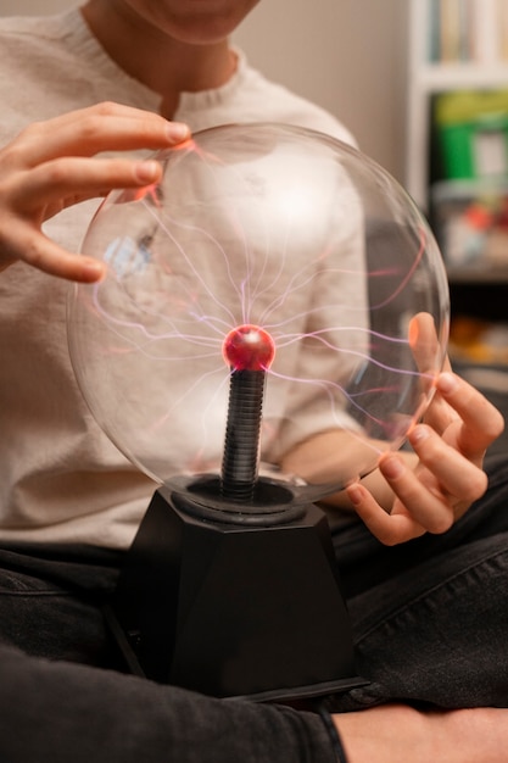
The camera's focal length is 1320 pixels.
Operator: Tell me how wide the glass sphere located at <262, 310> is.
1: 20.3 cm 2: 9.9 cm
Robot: 1: 20.3 cm
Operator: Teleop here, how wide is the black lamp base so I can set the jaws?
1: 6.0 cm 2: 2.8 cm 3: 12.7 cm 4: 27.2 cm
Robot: 3: 12.7 cm
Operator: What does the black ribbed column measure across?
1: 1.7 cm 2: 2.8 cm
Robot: 1: 1.7 cm
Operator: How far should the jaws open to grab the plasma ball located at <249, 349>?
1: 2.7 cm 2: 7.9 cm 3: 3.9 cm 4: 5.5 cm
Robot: 1: 2.7 cm
